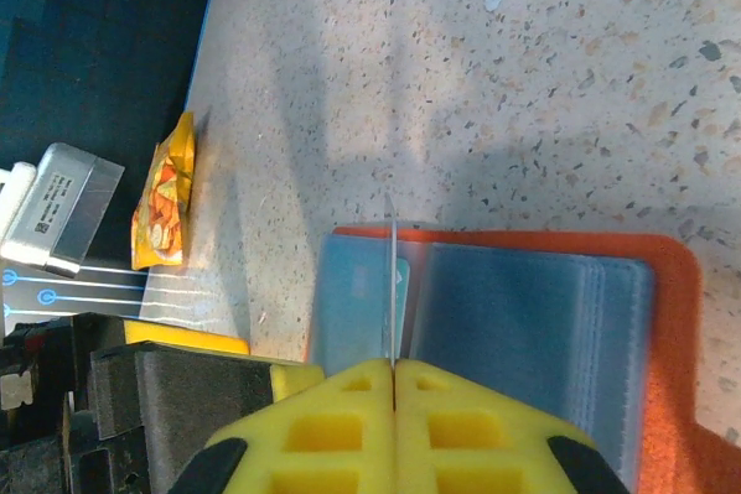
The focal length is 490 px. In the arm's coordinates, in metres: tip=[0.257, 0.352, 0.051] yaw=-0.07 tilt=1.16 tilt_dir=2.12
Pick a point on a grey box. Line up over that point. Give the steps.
Grey box: pixel (61, 202)
Going straight down, the gripper lands at: (507, 388)
Offset right in the image ~ -0.108 m
Offset up in the image ~ 0.061 m
Image right, in the arm's axes = (cos(yaw), sin(yaw)) = (cos(-0.07), sin(-0.07)) = (0.998, -0.070)
Image up, in the arm's axes = (-sin(yaw), cos(yaw)) = (0.070, 0.998)
Move = offset right * image right + offset up * image up = -0.108 * (0.998, -0.070) + 0.061 * (0.070, 0.998) = (-0.104, 0.068) m
Goal = tip + move = (0.257, 0.352) + (-0.104, 0.068) = (0.153, 0.420) m
Length of the move = sqrt((-0.104)**2 + 0.068**2) = 0.124 m
Already lined up (within 0.02 m)? 0.124 >= 0.02, so no
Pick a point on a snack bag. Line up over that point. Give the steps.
Snack bag: pixel (161, 207)
Going straight down, the gripper lands at: (507, 388)
Offset right in the image ~ -0.334 m
Offset up in the image ~ 0.151 m
Image right, in the arm's axes = (cos(yaw), sin(yaw)) = (cos(-0.07), sin(-0.07)) = (0.998, -0.070)
Image up, in the arm's axes = (-sin(yaw), cos(yaw)) = (0.070, 0.998)
Move = offset right * image right + offset up * image up = -0.334 * (0.998, -0.070) + 0.151 * (0.070, 0.998) = (-0.323, 0.174) m
Goal = tip + move = (0.257, 0.352) + (-0.323, 0.174) = (-0.066, 0.526) m
Length of the move = sqrt((-0.323)**2 + 0.174**2) = 0.367 m
Already lined up (within 0.02 m)? 0.367 >= 0.02, so no
